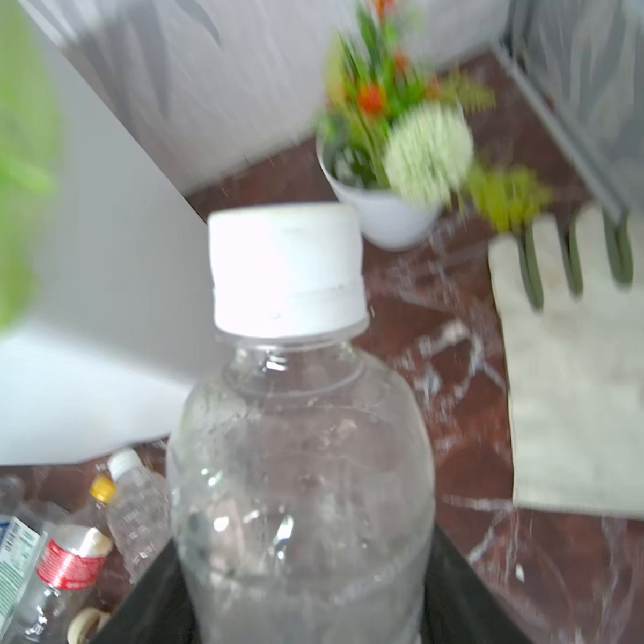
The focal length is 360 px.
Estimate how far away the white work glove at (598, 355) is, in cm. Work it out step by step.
True span ≈ 25.0 cm
Opposite edges: (583, 211), (615, 514)
Span in pixels = √((615 − 583)² + (514 − 211)²) = 305 px
Depth = focal length × true span ÷ span in pixels = 360 × 25.0 ÷ 305 = 29.5 cm
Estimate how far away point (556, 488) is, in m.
0.299
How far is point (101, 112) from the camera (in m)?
0.267
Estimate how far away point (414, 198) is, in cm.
28.3
